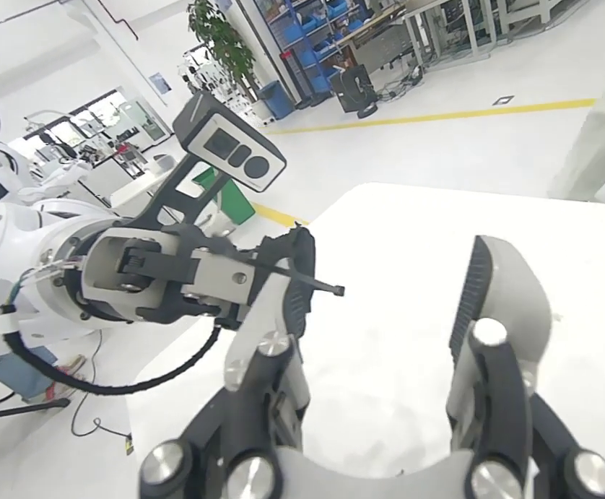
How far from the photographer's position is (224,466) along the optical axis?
6.7 centimetres

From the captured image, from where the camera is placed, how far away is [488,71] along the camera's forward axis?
2662 mm

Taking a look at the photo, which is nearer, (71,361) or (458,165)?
(458,165)

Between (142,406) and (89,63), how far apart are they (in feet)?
21.919

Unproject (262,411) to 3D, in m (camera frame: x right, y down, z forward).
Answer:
(-0.008, 0.037, 0.075)

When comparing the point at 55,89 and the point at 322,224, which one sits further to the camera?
the point at 55,89

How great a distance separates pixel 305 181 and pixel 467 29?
257.8 cm

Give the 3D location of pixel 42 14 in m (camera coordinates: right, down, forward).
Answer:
(-3.470, -3.278, 5.558)

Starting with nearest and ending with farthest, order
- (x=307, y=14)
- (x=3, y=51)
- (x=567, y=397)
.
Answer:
(x=567, y=397)
(x=307, y=14)
(x=3, y=51)

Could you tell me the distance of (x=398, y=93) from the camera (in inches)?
137.73

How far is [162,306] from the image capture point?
0.610 ft

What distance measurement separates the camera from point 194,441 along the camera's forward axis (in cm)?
7.8

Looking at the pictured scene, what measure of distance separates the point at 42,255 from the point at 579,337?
417mm

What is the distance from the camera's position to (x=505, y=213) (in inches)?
15.88

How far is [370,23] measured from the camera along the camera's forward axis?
356.0 cm

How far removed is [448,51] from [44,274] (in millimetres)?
4467

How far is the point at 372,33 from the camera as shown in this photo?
3784mm

